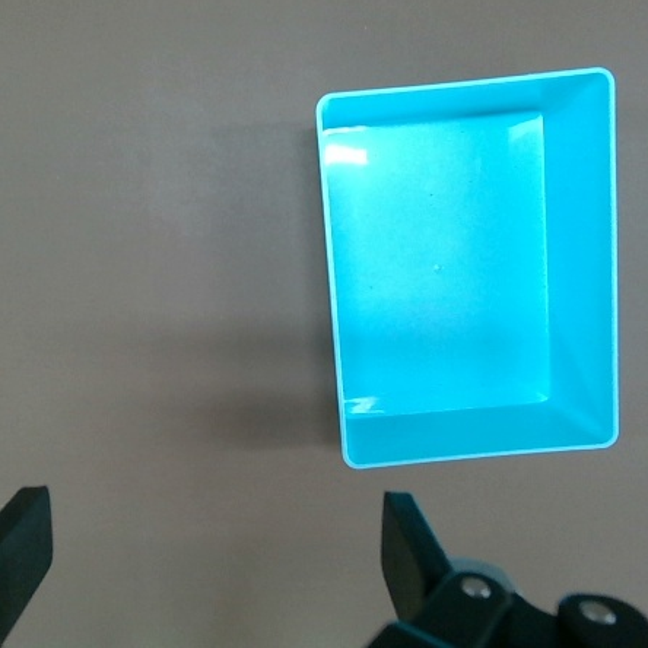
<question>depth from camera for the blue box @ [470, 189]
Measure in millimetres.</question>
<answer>Roughly 560 mm.</answer>
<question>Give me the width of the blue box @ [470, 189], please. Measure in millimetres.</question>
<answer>Something like 252 mm.</answer>
